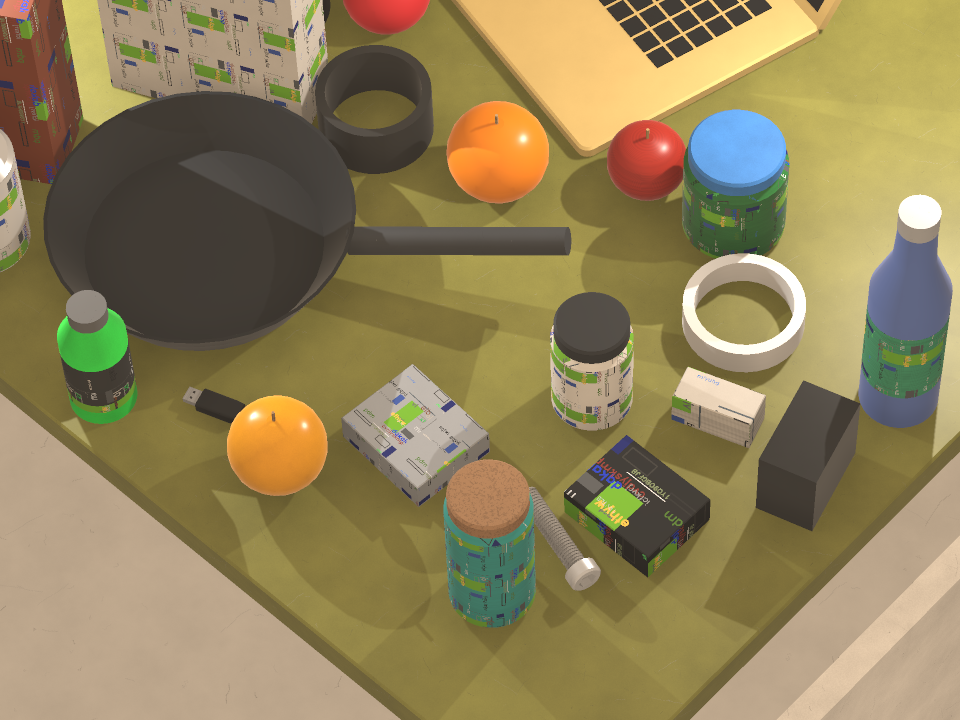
Question: How far is the block at (807, 455) located from the bolt at (564, 546)?
Answer: 0.19 meters

Question: Whats the length of the block at (807, 455)
Answer: 0.10 meters

Question: Depth of the box at (415, 434) from the viewer?
Answer: 2.81 meters

Question: In this image, is the roll of tape at (752, 273) narrower than 0.18 meters?
Answer: yep

Question: At what distance from the camera does the block at (807, 455) appear?
Answer: 2.74 meters

Question: depth from camera for the roll of tape at (752, 273)
Answer: 2.90 meters

